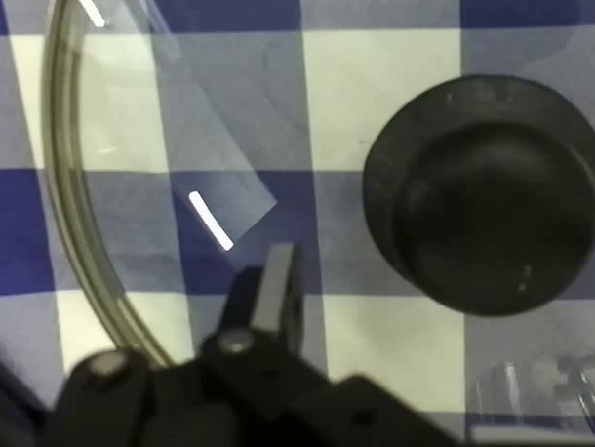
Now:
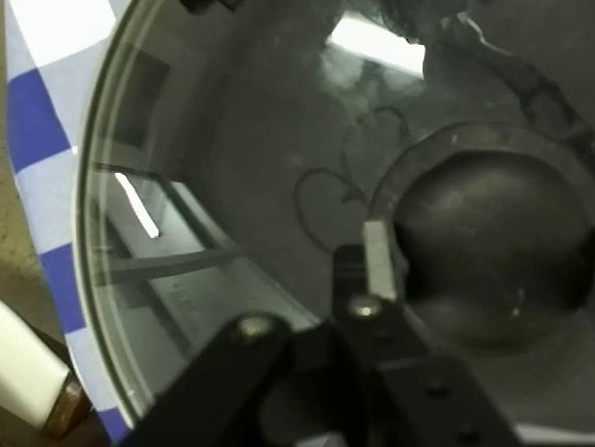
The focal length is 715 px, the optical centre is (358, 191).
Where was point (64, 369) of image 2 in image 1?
out of view
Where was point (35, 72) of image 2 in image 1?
out of view
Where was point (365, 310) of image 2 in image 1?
on the gripper
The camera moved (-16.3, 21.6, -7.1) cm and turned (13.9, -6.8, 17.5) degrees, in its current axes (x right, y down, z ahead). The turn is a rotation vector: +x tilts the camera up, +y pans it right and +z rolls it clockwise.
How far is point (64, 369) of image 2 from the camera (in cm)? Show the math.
In image 1: out of view, so can't triangulate
Depth ≈ 65.6 cm
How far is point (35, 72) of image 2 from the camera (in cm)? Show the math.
In image 1: out of view, so can't triangulate
Depth ≈ 33.0 cm
